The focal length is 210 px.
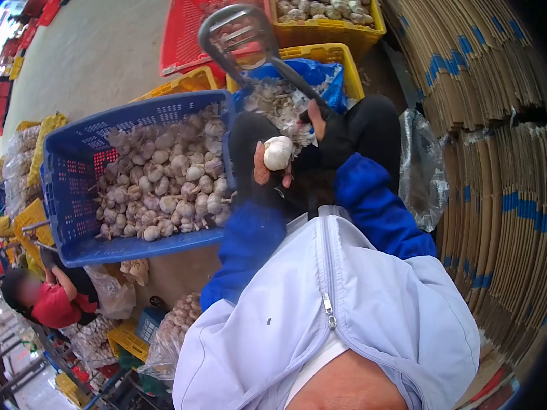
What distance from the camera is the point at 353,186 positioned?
32.3 cm

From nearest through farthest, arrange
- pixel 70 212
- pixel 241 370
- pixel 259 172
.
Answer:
pixel 241 370 → pixel 259 172 → pixel 70 212

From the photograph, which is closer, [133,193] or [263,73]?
[263,73]

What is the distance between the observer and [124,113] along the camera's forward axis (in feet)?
1.404

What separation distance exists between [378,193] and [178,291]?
124.8 centimetres

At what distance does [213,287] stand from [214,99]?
1.553 ft

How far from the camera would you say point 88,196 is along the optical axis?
531mm

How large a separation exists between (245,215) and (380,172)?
24.4 centimetres

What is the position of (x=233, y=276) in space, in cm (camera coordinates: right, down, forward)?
(-7.0, 12.8, 35.5)

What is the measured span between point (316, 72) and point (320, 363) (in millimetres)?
562

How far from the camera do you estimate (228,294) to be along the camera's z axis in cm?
32.9

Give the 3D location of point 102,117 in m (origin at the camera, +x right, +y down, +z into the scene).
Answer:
(-0.449, -0.236, 0.382)

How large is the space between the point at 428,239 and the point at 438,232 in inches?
22.50

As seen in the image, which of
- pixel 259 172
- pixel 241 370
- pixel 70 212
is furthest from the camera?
pixel 70 212

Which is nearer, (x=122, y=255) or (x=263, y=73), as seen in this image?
(x=122, y=255)

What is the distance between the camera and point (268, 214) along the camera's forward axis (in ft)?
1.176

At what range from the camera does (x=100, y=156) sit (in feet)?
1.958

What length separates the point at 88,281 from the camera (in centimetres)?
84.0

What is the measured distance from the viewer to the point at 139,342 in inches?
44.23

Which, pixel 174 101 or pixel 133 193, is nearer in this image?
pixel 174 101

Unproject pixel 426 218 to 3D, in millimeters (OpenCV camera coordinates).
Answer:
(402, 36, 441)

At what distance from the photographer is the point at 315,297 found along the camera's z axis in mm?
207

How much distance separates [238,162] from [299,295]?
14.09 inches
